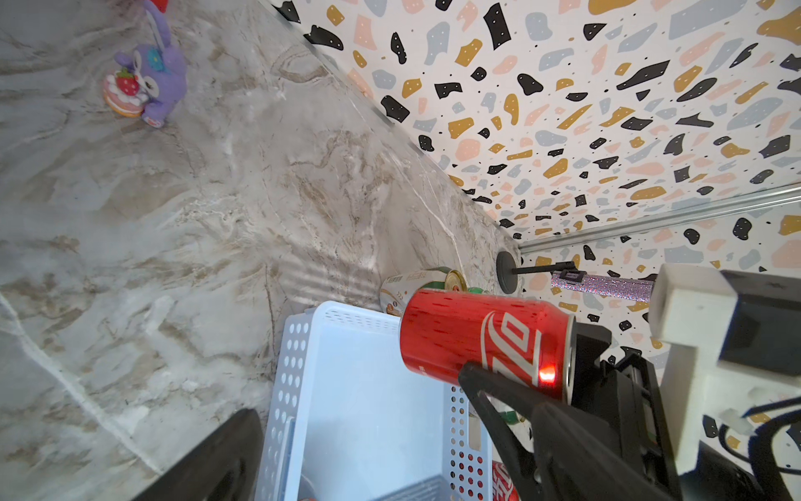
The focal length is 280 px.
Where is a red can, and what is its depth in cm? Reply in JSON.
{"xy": [510, 335], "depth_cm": 16.4}
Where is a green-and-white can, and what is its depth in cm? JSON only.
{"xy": [443, 279], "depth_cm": 34.7}
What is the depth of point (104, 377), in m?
0.20
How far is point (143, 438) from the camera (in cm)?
21.2
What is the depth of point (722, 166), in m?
0.56
